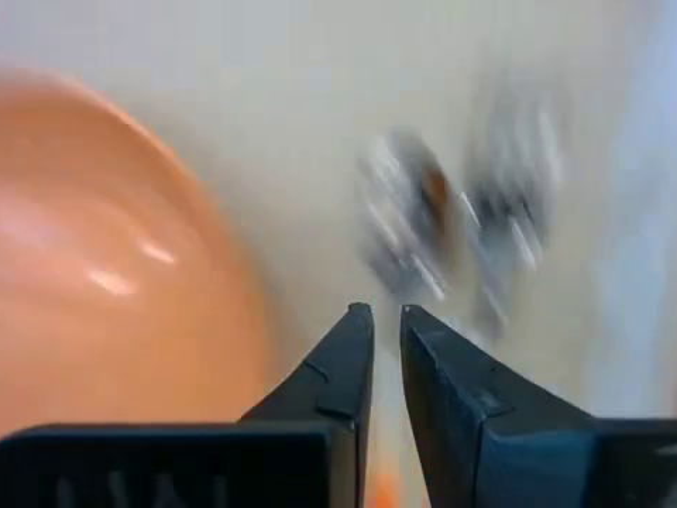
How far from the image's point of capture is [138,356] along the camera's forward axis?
0.740 feet

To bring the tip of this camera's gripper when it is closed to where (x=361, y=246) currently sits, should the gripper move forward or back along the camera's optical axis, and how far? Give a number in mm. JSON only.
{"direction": "forward", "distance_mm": 94}

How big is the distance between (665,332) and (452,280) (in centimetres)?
9.1

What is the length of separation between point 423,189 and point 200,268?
0.347 ft

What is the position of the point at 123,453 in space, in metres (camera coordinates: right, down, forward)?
(-0.016, 0.015, 0.034)

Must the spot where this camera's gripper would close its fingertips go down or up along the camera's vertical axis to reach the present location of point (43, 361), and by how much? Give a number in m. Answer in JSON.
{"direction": "down", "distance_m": 0.037}

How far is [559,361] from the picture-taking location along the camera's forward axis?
195mm

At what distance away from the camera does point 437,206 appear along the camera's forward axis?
195mm

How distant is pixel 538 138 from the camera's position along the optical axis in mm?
186

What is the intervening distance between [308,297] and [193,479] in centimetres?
17.3

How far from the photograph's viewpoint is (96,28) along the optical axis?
0.23 m

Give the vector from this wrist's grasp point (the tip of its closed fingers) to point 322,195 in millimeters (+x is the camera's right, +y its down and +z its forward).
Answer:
(-21, -45, 96)

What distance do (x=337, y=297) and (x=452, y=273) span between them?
52mm

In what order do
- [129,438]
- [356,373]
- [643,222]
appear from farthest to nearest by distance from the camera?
[643,222] → [356,373] → [129,438]

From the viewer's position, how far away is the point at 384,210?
7.94 inches

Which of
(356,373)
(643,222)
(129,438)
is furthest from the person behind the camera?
(643,222)

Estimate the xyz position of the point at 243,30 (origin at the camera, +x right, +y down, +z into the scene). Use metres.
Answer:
(-0.043, -0.102, 0.208)

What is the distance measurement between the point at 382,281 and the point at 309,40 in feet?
0.37

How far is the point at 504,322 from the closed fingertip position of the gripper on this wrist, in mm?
105

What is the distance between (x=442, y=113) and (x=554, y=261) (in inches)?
3.12

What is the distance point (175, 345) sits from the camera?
0.22 m

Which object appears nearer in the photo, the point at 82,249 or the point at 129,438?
the point at 129,438

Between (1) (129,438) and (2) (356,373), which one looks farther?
(2) (356,373)

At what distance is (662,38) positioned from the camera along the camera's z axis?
174 millimetres

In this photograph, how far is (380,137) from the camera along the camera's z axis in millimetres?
198

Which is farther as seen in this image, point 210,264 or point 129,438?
point 210,264

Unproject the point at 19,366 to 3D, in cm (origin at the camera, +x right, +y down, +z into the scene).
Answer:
(-16.6, 5.8, 24.0)
